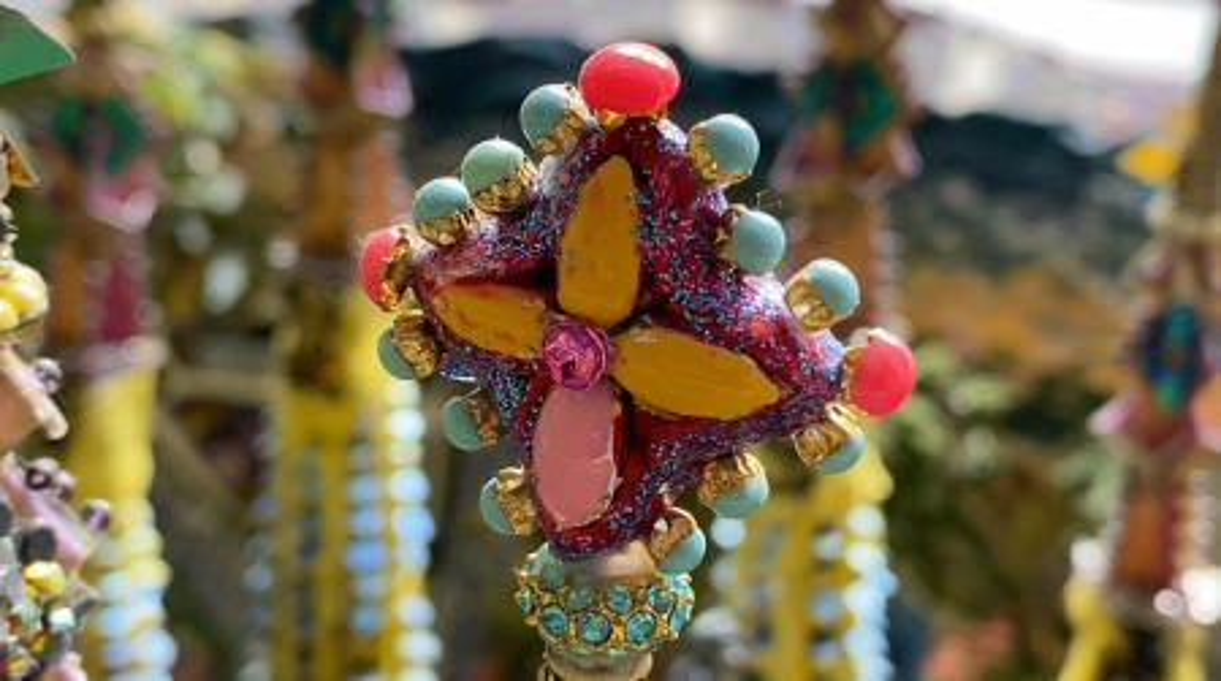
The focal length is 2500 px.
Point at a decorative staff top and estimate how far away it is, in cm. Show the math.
Location: (617, 310)
Opposite edges: (427, 185), (850, 457)
Size in pixels = √((850 − 427)² + (457 − 185)²) = 503 px
Actual size ≈ 4.4 cm
Distance from the camera = focal length × actual size ÷ size in pixels = 2500 × 4.4 ÷ 503 = 21.9 cm
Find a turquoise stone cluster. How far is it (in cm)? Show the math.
Location: (601, 609)
Opposite edges: (516, 598), (690, 619)
Size in pixels = √((690 − 516)² + (619 − 598)²) = 175 px
Actual size ≈ 1.6 cm
Distance from the camera = focal length × actual size ÷ size in pixels = 2500 × 1.6 ÷ 175 = 22.9 cm
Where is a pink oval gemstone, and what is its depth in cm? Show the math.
Location: (576, 454)
Opposite edges: (568, 527), (587, 389)
Size in pixels = √((587 − 568)² + (527 − 389)²) = 139 px
Actual size ≈ 1.2 cm
Distance from the camera = focal length × actual size ÷ size in pixels = 2500 × 1.2 ÷ 139 = 21.6 cm
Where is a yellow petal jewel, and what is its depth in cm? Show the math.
Location: (690, 375)
Opposite edges: (617, 354), (777, 397)
Size in pixels = √((777 − 617)² + (397 − 354)²) = 166 px
Actual size ≈ 1.4 cm
Distance from the camera = focal length × actual size ÷ size in pixels = 2500 × 1.4 ÷ 166 = 21.1 cm
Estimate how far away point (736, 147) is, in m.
0.211
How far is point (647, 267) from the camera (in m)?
0.218
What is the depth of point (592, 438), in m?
0.219
